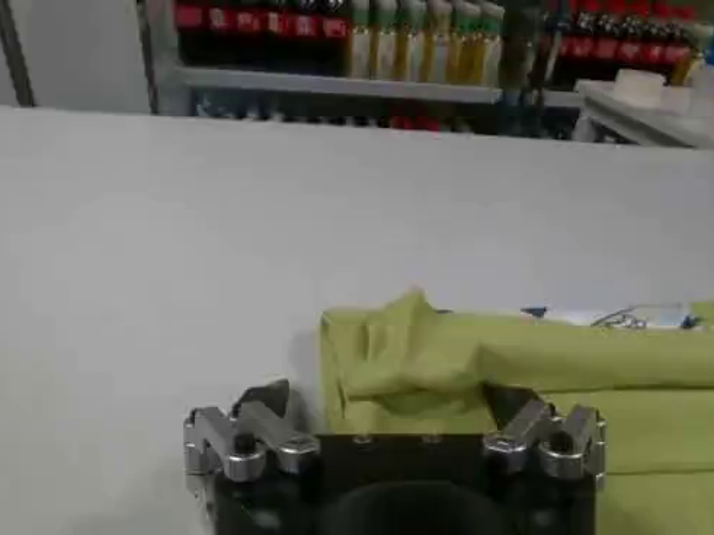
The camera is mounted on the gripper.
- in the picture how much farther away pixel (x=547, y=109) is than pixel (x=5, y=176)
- 101.6 centimeters
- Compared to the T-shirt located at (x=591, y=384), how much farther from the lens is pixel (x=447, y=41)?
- 103.1 centimeters
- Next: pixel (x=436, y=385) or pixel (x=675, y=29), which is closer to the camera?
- Pixel (x=436, y=385)
